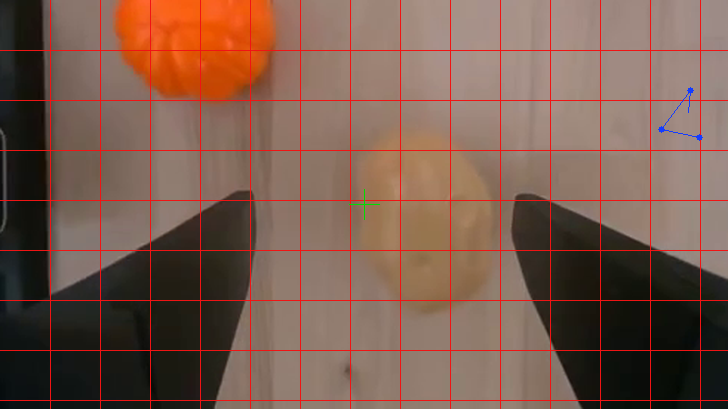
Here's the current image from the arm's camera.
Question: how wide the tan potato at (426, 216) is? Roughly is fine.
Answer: approximately 4 cm

